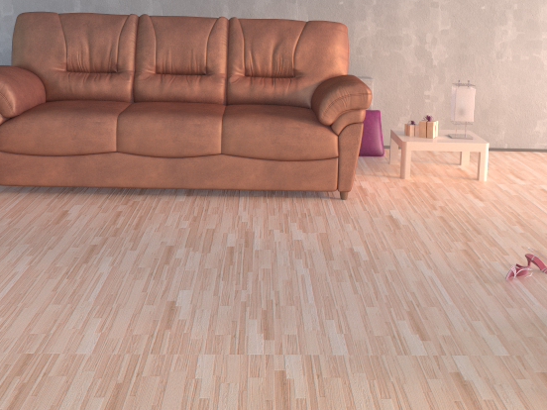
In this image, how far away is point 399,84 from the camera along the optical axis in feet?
21.1

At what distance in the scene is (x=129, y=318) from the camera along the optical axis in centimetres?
308

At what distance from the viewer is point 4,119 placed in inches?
187

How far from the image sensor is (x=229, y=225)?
4.30 metres

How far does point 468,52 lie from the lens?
640 centimetres

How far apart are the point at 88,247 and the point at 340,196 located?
1549 millimetres

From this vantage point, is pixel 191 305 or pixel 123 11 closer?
pixel 191 305

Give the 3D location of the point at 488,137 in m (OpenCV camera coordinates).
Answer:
(1.62, -0.51, 6.55)

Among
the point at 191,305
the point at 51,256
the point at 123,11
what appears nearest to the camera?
the point at 191,305

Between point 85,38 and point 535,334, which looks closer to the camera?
point 535,334

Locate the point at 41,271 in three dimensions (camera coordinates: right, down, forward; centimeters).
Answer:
(-92, 26, 356)

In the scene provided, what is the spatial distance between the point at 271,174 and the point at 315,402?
7.99ft

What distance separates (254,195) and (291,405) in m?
2.55

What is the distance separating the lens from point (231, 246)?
13.0 ft

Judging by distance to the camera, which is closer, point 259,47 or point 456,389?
point 456,389

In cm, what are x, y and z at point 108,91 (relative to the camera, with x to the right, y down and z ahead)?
(-98, -68, 527)

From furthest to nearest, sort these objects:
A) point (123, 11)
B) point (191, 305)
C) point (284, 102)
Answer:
point (123, 11)
point (284, 102)
point (191, 305)

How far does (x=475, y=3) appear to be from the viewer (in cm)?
631

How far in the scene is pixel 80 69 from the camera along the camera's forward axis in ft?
17.7

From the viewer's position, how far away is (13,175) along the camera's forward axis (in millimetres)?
4788

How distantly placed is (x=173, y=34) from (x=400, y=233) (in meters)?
2.04

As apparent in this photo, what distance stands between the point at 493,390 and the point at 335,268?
1.19 m

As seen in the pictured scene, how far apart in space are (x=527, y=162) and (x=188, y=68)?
249cm
